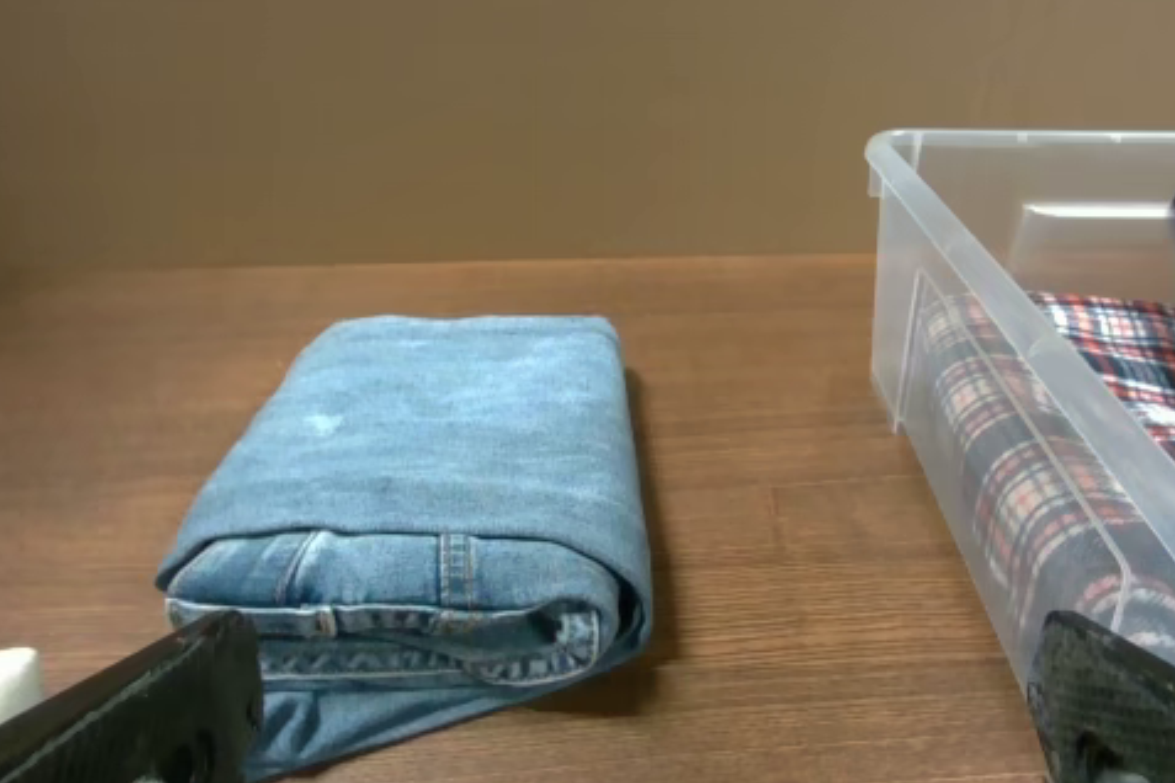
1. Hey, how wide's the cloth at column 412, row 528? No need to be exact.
18 centimetres
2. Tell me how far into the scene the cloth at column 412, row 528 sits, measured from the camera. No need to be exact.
28 centimetres
